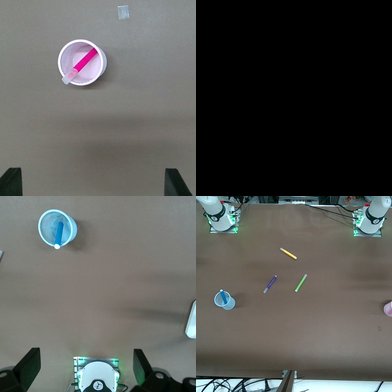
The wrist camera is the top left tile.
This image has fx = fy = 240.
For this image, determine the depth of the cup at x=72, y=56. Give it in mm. 525 mm.
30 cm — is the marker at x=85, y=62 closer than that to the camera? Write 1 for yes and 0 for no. 0
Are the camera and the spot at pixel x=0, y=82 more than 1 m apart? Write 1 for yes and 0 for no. 0
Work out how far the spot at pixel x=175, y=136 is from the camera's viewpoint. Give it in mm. 561 mm.
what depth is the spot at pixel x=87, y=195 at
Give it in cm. 61.6 cm.
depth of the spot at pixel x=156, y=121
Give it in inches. 22.1 in.
